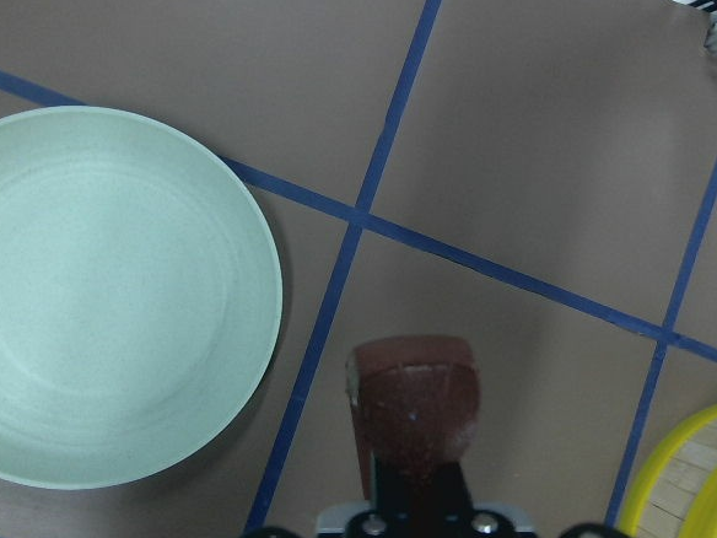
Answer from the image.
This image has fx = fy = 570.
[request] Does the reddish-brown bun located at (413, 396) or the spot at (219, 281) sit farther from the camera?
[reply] spot at (219, 281)
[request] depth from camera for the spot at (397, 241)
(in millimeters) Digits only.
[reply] 364
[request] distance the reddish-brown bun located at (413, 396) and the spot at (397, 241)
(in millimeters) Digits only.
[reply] 233
